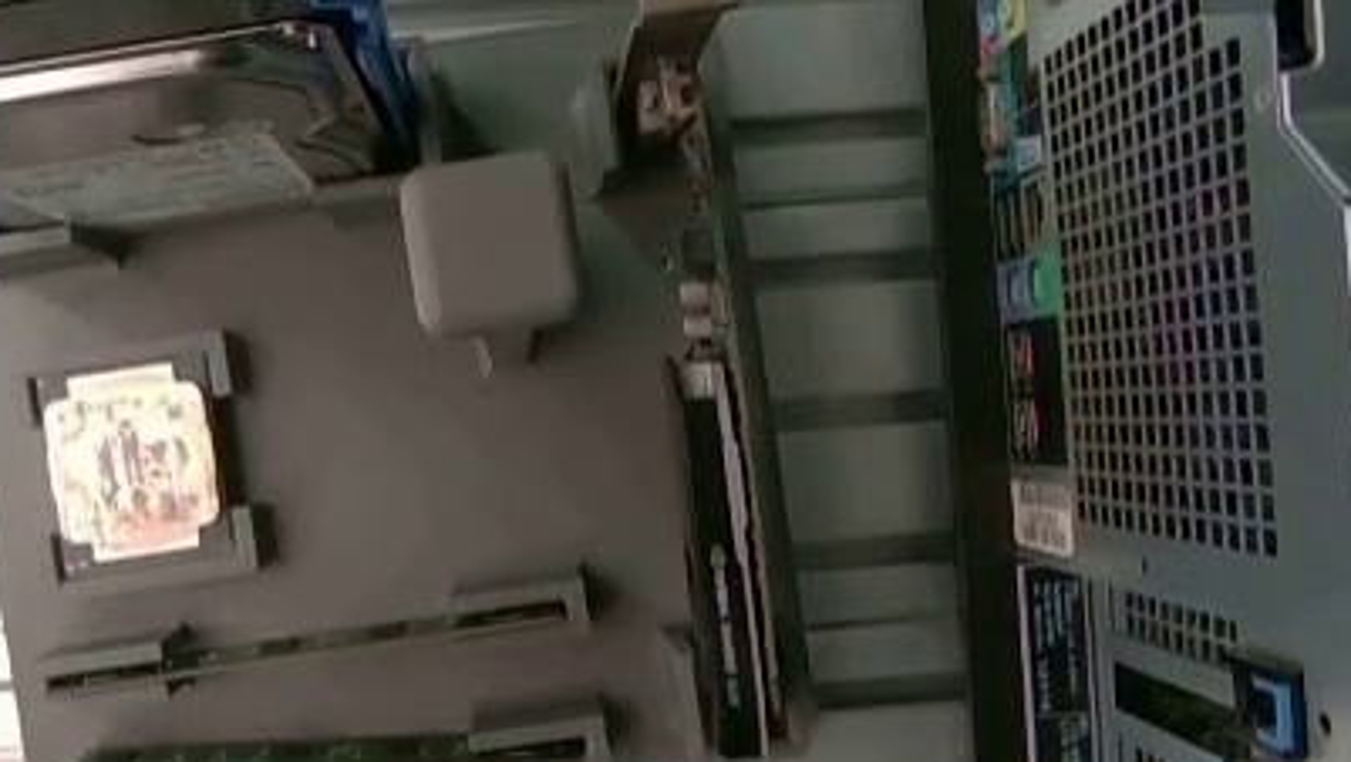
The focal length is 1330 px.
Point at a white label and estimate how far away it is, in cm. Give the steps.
Location: (230, 166)
Edge pixels: (11, 204), (290, 157)
Apparent size = √((290 - 11)² + (204 - 157)²) = 283 px
Physical size ≈ 6.3 cm
Depth = focal length · physical size / apparent size = 1330 · 6.3 / 283 = 29.6 cm
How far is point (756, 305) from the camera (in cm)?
37.3
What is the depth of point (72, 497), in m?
0.349
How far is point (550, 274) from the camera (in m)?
0.226
